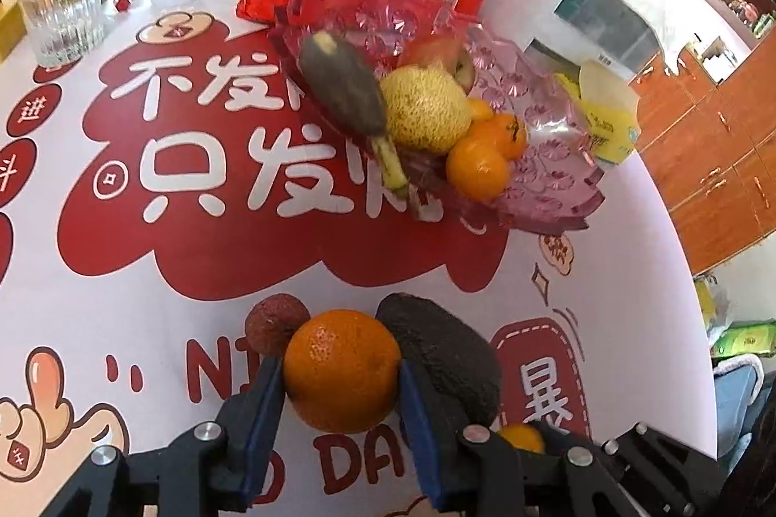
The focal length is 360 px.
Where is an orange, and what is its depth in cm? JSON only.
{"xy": [340, 358], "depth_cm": 11.1}
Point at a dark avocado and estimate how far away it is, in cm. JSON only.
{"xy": [461, 365], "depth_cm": 14.9}
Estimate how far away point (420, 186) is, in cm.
15.3
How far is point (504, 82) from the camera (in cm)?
28.4
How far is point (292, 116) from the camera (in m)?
0.240
